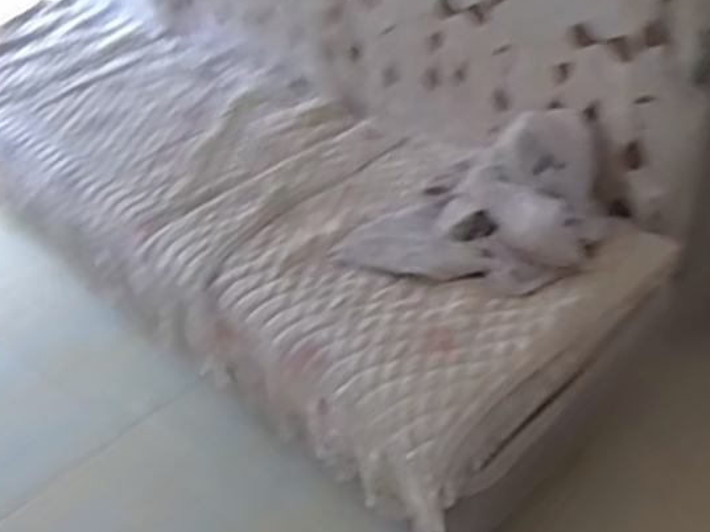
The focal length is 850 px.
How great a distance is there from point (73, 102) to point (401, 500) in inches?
55.26

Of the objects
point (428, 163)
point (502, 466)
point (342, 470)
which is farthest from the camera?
point (428, 163)

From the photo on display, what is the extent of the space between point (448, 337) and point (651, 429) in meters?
0.49

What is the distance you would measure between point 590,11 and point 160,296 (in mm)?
1031

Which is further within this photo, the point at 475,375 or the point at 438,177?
the point at 438,177

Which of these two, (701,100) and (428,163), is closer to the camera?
(701,100)

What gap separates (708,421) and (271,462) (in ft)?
2.90

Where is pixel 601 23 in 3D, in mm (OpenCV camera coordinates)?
(451, -446, 1489)

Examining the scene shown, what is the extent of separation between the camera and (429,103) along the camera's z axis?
1908mm

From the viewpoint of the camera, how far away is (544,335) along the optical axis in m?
1.44

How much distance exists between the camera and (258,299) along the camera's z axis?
1.63 metres

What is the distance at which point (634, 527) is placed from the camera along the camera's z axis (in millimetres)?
1609

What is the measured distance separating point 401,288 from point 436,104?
52.6 cm

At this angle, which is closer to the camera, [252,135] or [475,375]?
[475,375]

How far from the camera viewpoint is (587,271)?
1.52 meters

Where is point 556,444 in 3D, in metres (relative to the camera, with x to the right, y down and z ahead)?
(0.398, 0.351, 1.649)

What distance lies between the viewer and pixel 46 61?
2498 mm

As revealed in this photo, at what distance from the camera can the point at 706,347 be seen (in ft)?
5.83

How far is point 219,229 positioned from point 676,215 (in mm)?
926

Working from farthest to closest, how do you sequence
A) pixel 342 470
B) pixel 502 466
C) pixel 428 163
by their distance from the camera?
pixel 428 163
pixel 342 470
pixel 502 466

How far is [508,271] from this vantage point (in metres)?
1.55

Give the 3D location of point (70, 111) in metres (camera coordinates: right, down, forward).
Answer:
(-0.719, -0.401, 2.301)

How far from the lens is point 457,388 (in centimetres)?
137.5
